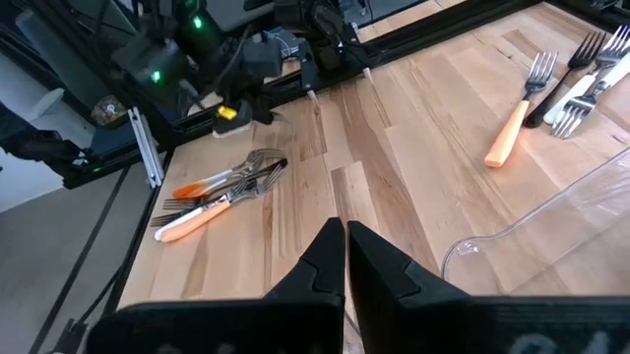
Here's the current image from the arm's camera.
Q: how far sideways is the fork at column 520, row 111 from the tool tip
In mm, please.
A: 227 mm right, more or less.
Q: How deep is the fork at column 520, row 111 relative to the fingertips, in the gripper's pointing direction? In mm, please.
A: 287 mm more.
